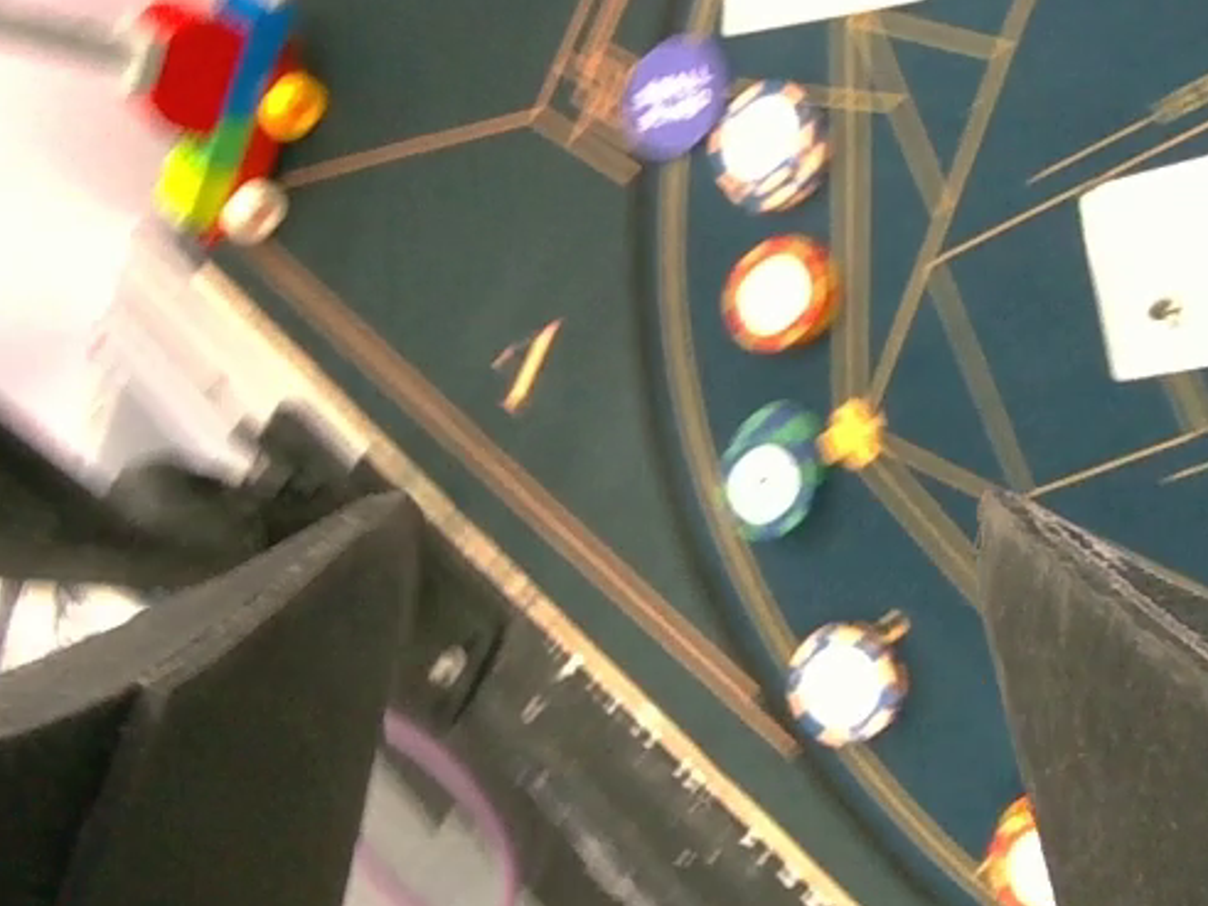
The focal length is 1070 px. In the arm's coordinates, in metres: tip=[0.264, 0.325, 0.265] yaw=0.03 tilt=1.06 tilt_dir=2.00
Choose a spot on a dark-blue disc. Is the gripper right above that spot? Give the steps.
Dark-blue disc: at (675, 97)
Going straight down, the gripper lands at: (1115, 535)
Gap right in the image ≈ -0.161 m
Gap up in the image ≈ 0.176 m
Image right, in the arm's axes = (cos(yaw), sin(yaw)) = (cos(0.03), sin(0.03)) = (1.000, 0.030)
Image up, in the arm's axes = (-sin(yaw), cos(yaw)) = (-0.030, 1.000)
Move = gap right × image right + gap up × image up = -0.161 × (1.000, 0.030) + 0.176 × (-0.030, 1.000) = (-0.166, 0.171) m
Target = tip + move = (0.264, 0.325) + (-0.166, 0.171) = (0.098, 0.496) m
Distance to move = √((-0.166)² + 0.171²) = 0.238 m
Lined up (within 0.02 m)? 0.238 ≥ 0.02, so no
